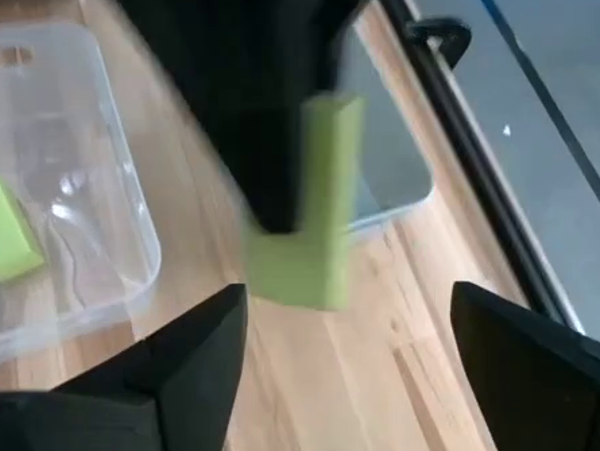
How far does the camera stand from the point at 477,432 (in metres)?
0.329

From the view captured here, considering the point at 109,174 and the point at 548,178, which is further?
the point at 548,178

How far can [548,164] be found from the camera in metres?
1.670

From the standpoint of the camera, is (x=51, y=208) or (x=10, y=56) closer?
(x=51, y=208)

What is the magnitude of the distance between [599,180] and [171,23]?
80.14 inches

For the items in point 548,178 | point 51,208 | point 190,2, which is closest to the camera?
point 190,2

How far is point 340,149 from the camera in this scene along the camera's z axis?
103 millimetres

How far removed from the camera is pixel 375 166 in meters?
0.371

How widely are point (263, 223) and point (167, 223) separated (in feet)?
0.832

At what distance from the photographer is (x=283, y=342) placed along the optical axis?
32.5 centimetres

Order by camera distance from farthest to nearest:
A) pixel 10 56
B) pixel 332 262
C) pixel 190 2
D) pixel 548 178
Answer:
pixel 548 178 > pixel 10 56 > pixel 332 262 > pixel 190 2

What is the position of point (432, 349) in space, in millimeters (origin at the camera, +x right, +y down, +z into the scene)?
(106, 99, 347)

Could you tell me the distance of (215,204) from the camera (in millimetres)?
355

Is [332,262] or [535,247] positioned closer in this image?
[332,262]

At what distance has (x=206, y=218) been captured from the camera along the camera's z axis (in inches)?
13.77

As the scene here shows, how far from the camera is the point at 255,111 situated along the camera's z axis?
8.9 centimetres

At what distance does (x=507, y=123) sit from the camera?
1706mm

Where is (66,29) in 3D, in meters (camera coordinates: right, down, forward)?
(-0.157, -0.132, 0.297)

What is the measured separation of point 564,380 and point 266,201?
0.218ft

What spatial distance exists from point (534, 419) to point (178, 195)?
1.035ft

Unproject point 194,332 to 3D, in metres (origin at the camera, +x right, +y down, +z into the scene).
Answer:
(-0.018, 0.019, 0.077)

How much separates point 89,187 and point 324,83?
273mm

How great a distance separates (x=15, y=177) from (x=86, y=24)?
160mm
